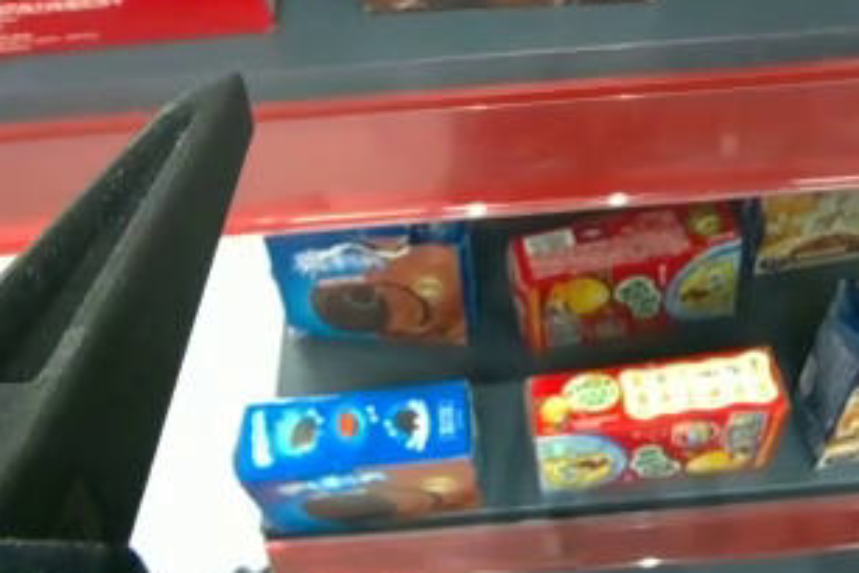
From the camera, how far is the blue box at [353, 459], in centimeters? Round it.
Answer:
Roughly 47 cm.
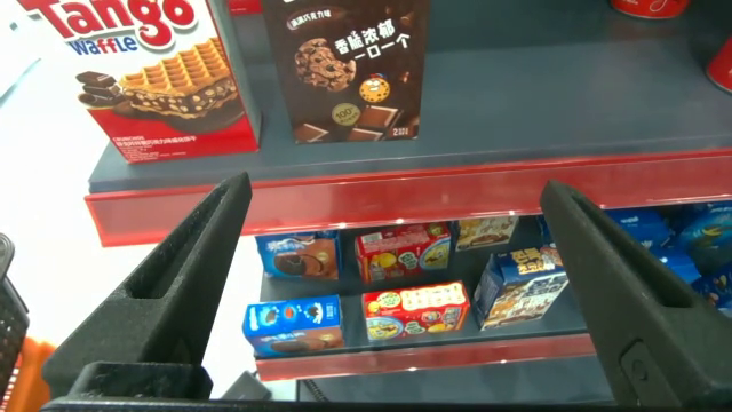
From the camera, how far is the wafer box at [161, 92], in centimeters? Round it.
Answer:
Roughly 21 cm.
